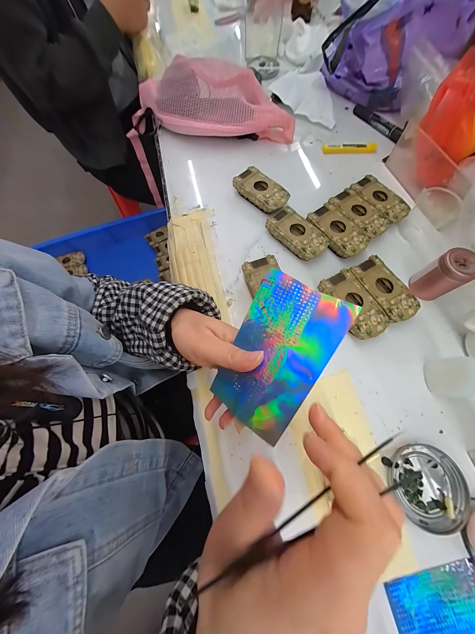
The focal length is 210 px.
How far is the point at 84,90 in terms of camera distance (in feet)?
1.920

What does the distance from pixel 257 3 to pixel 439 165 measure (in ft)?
2.173

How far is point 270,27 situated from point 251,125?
1.303 feet

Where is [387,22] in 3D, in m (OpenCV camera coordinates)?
(0.252, -0.494, 0.359)

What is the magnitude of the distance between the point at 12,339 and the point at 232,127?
1.549ft

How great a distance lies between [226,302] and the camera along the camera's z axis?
1.042 feet

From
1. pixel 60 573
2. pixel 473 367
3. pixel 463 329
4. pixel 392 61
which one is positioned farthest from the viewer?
pixel 392 61

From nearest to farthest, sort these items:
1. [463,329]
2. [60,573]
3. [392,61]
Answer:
1. [60,573]
2. [463,329]
3. [392,61]

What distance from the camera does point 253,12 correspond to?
0.566 m

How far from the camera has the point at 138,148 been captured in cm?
59.0

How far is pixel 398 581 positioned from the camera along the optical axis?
0.696ft

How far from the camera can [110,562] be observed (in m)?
0.189

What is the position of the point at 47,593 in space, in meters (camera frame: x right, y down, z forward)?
(-0.125, 0.182, 0.142)

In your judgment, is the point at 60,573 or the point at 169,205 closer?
the point at 60,573

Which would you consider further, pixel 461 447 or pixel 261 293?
pixel 461 447

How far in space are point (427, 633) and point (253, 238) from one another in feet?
1.574

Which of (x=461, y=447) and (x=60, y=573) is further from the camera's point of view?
(x=461, y=447)

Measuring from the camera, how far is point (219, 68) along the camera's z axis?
394 millimetres

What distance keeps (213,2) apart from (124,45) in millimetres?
314

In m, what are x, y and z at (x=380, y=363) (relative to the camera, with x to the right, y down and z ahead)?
(0.188, 0.061, 0.283)

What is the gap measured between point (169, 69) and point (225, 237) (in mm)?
343

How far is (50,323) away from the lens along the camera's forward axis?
19.4 cm

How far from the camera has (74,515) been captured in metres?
0.177
